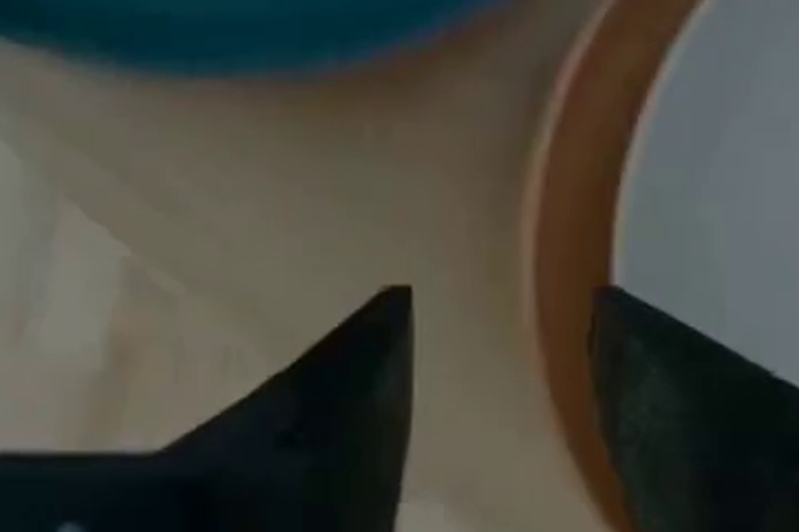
Input: Would moving the gripper 0.6 in in its pointing direction leave it still before the peach plate at (577, 239)? True or false?
Output: true
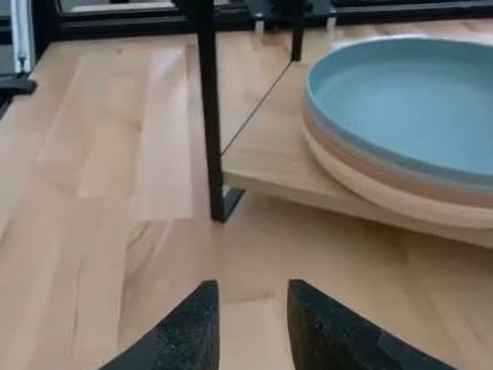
Input: Would moving the gripper 10 in in its pointing direction leave it still before the wooden shelf board at (275, 147)? True or false?
Output: false
